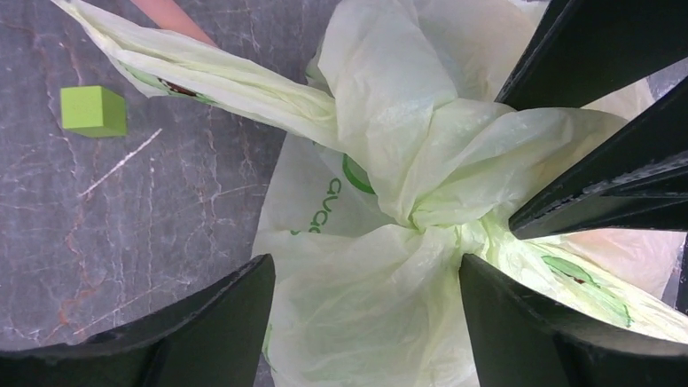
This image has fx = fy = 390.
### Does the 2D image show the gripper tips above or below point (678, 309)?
above

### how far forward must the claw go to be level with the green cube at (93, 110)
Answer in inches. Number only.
4.4

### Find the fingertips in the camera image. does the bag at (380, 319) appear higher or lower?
lower

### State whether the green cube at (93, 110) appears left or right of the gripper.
left

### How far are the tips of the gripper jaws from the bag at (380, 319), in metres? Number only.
0.023

